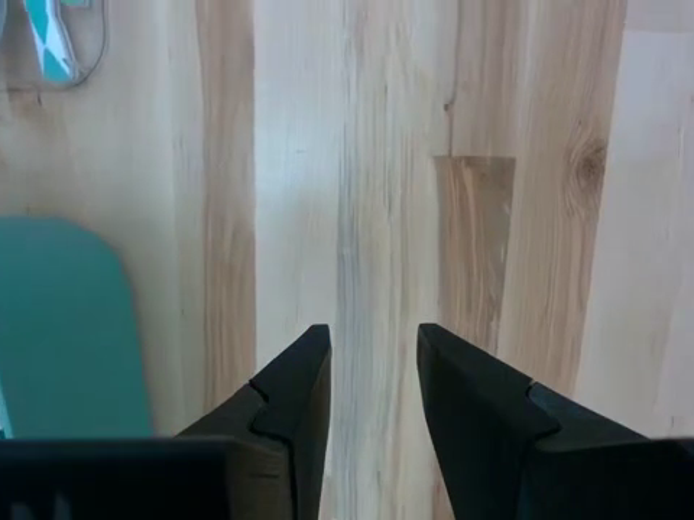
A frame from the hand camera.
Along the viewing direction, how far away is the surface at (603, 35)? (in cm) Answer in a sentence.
The distance between the lens and the surface at (603, 35) is 22.3 cm.
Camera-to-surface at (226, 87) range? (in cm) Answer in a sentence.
The surface at (226, 87) appears at a camera distance of 23.4 cm.
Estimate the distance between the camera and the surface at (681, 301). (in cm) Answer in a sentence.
The depth of the surface at (681, 301) is 24.4 cm.
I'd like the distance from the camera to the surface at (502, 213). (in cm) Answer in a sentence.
From the lens, the surface at (502, 213) is about 24.0 cm away.
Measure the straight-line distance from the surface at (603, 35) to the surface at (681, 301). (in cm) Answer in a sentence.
The distance from the surface at (603, 35) to the surface at (681, 301) is 13.8 cm.
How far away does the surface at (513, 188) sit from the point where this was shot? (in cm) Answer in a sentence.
Relative to the camera, the surface at (513, 188) sits at a depth of 23.7 cm.
